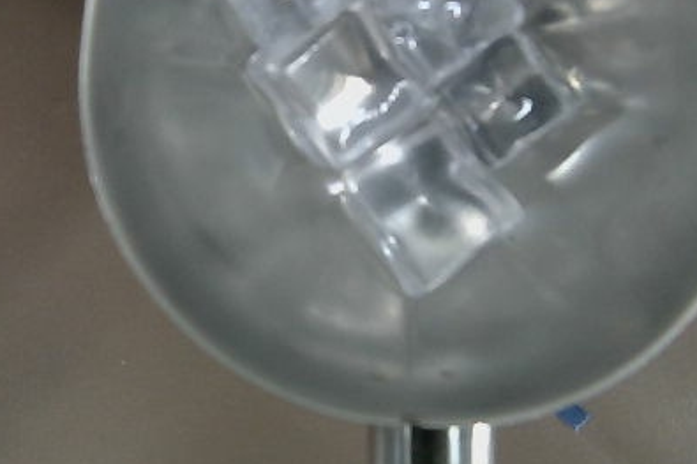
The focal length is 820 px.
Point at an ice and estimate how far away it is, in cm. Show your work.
Position in the image: (424, 202)
Opposite edges: (386, 144), (470, 260)
Size in the image = √((470 − 386)² + (260 − 144)²) = 143 px
Real size ≈ 2.6 cm
Distance = focal length × real size / size in the image = 820 × 2.6 / 143 = 14.9 cm
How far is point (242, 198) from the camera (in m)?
0.145
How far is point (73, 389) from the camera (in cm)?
32.3
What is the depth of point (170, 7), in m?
0.157
